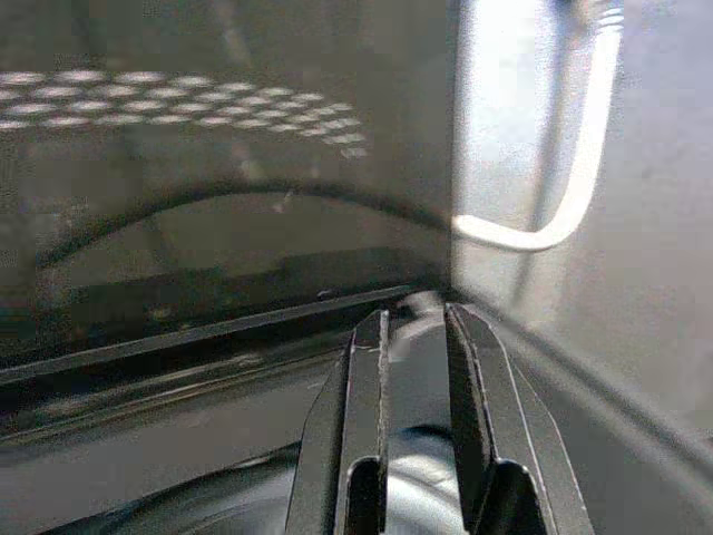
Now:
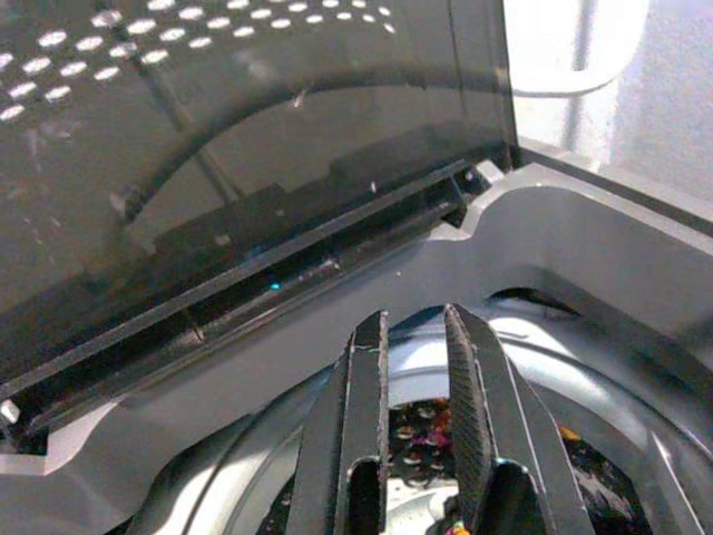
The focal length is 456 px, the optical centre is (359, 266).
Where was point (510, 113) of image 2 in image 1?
[459, 256]
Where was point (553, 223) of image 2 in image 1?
hidden
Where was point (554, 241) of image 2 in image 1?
hidden
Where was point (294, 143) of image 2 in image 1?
[247, 232]
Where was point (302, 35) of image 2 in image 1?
[278, 139]
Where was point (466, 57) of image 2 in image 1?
[426, 196]
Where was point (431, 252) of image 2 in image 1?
hidden
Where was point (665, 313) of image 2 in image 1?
hidden
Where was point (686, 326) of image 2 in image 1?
hidden
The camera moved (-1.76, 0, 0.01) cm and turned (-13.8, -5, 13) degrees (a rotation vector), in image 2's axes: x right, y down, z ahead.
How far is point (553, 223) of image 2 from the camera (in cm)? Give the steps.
In image 1: hidden, so can't triangulate
Estimated depth ≈ 32.3 cm
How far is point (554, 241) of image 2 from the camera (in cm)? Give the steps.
In image 1: hidden, so can't triangulate
Estimated depth ≈ 32.9 cm
